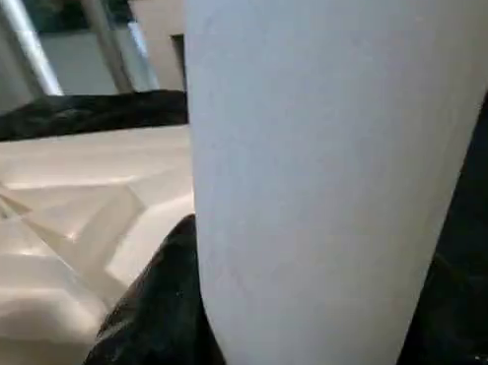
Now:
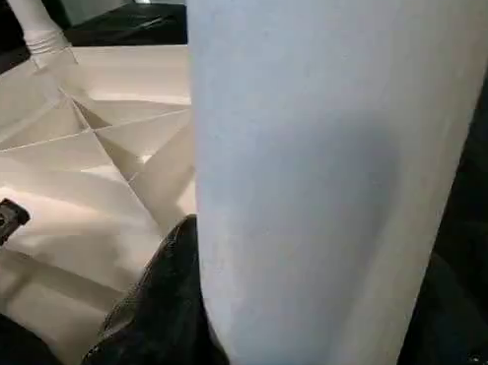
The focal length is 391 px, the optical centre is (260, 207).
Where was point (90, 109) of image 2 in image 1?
[12, 198]
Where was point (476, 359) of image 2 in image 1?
on the gripper
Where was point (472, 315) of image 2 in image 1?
on the gripper
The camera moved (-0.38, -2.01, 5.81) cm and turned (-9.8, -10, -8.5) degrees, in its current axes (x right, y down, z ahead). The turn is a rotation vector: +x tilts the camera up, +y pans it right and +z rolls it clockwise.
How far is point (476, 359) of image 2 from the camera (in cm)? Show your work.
Match in image 1: it moves with the camera, so can't triangulate
Depth by eye ~ 5.8 cm
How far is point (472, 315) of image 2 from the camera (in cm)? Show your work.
Match in image 1: it moves with the camera, so can't triangulate
Depth by eye ~ 6.5 cm
